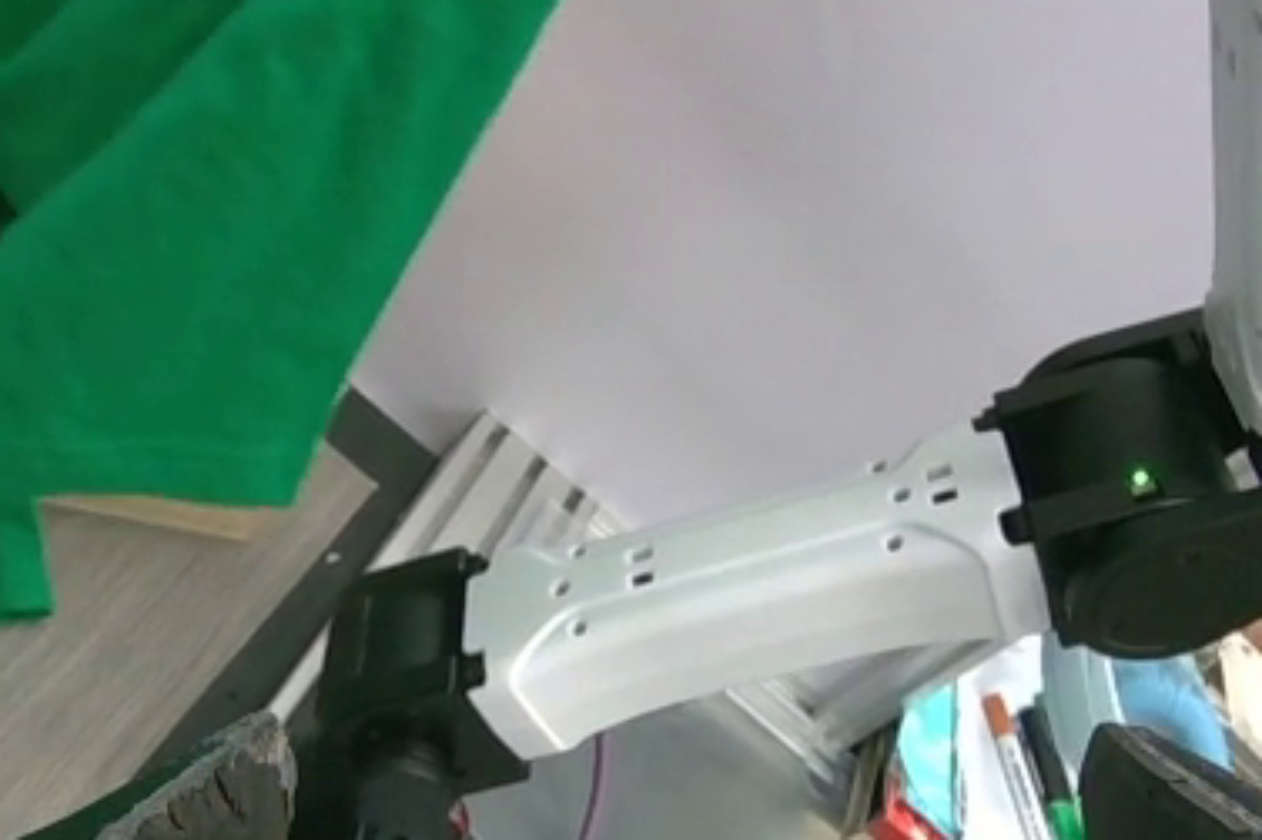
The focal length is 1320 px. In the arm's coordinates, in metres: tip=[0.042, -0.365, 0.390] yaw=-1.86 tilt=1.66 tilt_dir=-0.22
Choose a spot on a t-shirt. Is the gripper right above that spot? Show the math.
T-shirt: pixel (75, 105)
Spot straight below the gripper: below the image
Gap right in the image ~ -0.108 m
Gap up in the image ~ 0.247 m
Image right, in the arm's axes = (cos(yaw), sin(yaw)) = (cos(-1.86), sin(-1.86)) = (-0.285, -0.958)
Image up, in the arm's axes = (-sin(yaw), cos(yaw)) = (0.958, -0.285)
Move = gap right * image right + gap up * image up = -0.108 * (-0.285, -0.958) + 0.247 * (0.958, -0.285) = (0.267, 0.033) m
Goal = tip + move = (0.042, -0.365) + (0.267, 0.033) = (0.309, -0.332) m
Distance to move = sqrt(0.267**2 + 0.033**2) = 0.269 m
Lined up (within 0.02 m)? 0.269 >= 0.02, so no
